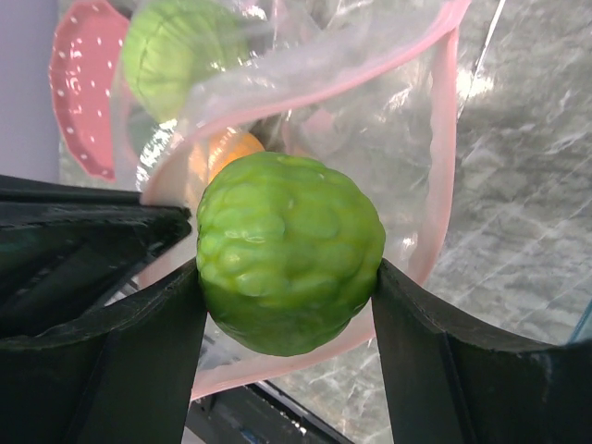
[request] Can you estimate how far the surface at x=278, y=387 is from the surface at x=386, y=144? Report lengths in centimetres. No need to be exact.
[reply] 27
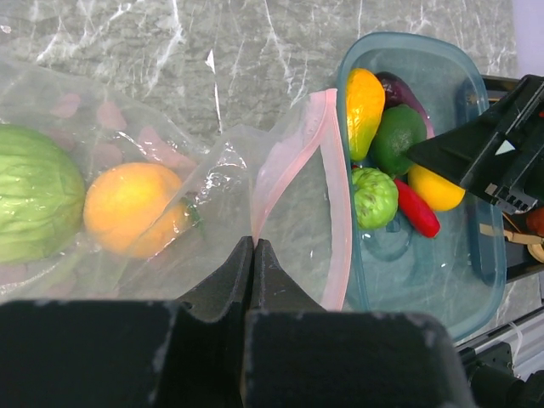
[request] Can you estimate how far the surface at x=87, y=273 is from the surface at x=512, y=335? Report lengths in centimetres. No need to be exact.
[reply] 68
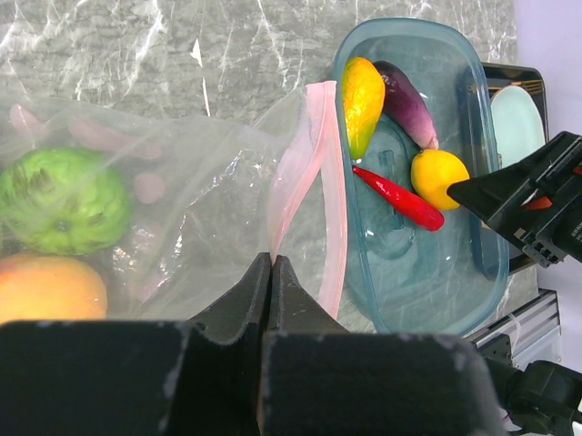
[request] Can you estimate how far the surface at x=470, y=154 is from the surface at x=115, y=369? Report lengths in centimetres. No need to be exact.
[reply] 59
